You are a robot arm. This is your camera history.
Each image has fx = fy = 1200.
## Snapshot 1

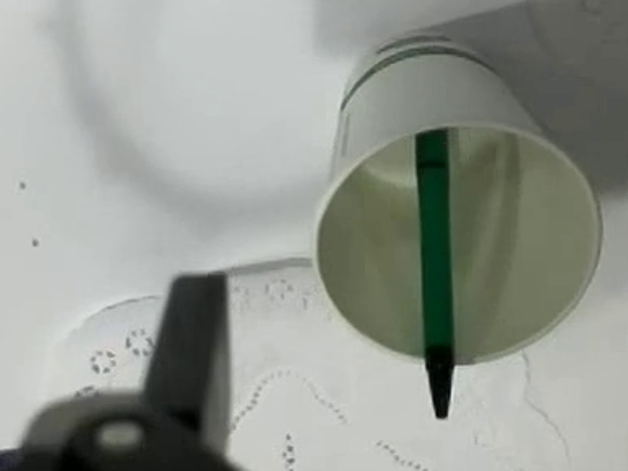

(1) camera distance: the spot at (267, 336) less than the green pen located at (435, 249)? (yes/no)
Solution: no
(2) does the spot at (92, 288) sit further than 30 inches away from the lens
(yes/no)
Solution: no
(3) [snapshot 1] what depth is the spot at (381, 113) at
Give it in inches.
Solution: 14.5 inches
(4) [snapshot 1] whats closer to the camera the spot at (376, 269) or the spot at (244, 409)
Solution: the spot at (376, 269)
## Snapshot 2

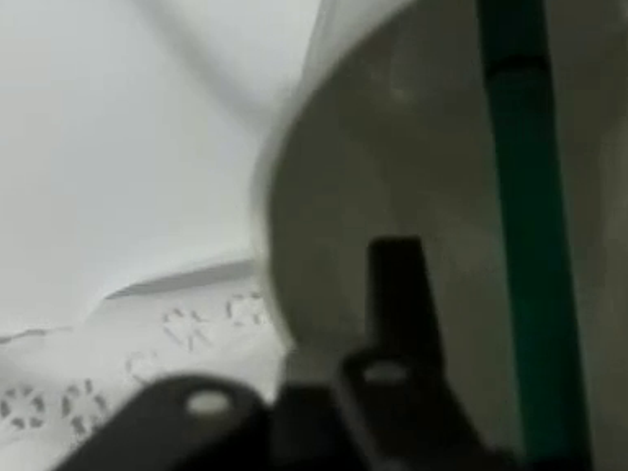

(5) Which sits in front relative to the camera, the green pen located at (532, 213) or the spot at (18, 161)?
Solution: the green pen located at (532, 213)
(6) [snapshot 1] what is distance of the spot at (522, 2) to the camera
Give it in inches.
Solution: 17.1 inches
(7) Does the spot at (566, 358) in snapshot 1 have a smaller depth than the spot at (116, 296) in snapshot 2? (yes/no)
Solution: no
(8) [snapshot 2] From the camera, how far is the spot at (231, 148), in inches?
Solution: 10.3 inches
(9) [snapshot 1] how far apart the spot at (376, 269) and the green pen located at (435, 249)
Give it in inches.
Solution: 0.8 inches
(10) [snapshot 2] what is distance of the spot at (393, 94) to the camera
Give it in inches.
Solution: 9.8 inches
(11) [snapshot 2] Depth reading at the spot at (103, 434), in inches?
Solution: 4.6 inches
